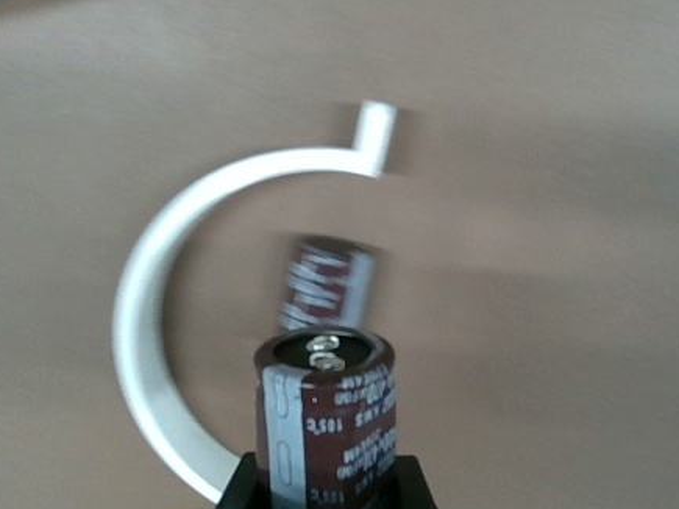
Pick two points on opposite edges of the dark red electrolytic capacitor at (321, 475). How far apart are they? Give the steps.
Physical span ~ 2.8 cm
Opposite edges: (261, 477), (392, 474)
Span in pixels = sqrt((392 - 261)**2 + (477 - 474)**2) = 131 px
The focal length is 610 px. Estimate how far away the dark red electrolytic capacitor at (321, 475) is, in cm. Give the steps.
Distance = focal length * physical span / span in pixels = 610 * 2.8 / 131 = 13.0 cm
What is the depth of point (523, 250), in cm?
24.3
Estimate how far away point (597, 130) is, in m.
0.228
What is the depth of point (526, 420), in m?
0.266
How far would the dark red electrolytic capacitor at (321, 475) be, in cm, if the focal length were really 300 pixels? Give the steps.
Distance = focal length * physical span / span in pixels = 300 * 2.8 / 131 = 6.4 cm
